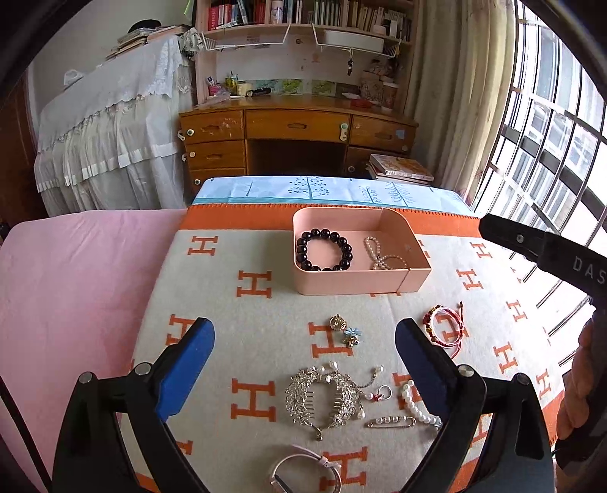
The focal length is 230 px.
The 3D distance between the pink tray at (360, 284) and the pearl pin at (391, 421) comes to 16.8 centimeters.
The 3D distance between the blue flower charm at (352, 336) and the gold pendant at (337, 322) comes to 2.4 centimeters.
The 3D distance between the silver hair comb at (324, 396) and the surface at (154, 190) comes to 131.2 centimeters.
